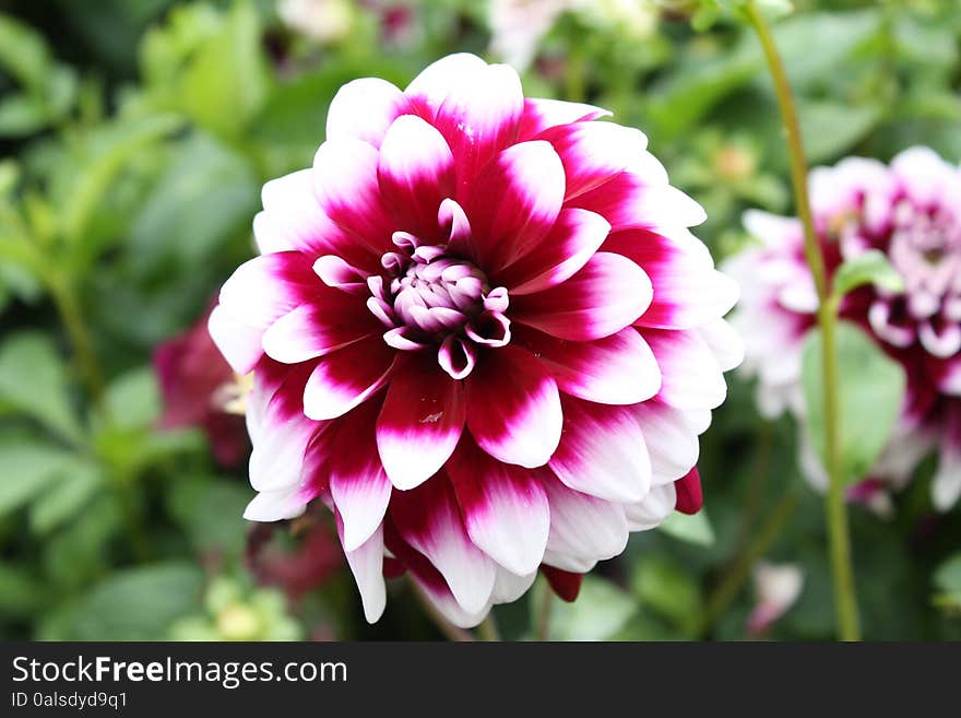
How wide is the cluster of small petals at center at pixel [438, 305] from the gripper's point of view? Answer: 0.028 m.
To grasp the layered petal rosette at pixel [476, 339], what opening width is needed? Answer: 0.106 m.
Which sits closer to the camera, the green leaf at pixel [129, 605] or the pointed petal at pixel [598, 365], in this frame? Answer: The pointed petal.
